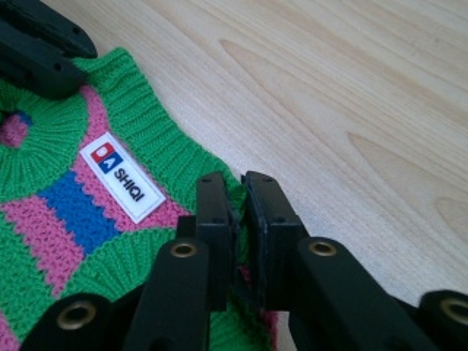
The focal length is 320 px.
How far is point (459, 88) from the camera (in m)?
0.137
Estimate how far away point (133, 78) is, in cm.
13.4
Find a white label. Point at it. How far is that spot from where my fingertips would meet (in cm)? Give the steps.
Where the fingertips would meet: pixel (233, 193), depth: about 11.2 cm
White label: pixel (122, 177), depth: about 10.6 cm
Forward = object depth - fingertip depth = 10.6 - 11.2 = -0.6 cm
Right of the fingertips: about -3.8 cm
Down from the fingertips: about -0.6 cm
Total distance = sqrt(forward^2 + right^2 + down^2) = sqrt((-0.6)^2 + (-3.8)^2 + (-0.6)^2) = 3.9 cm
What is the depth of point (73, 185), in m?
0.106
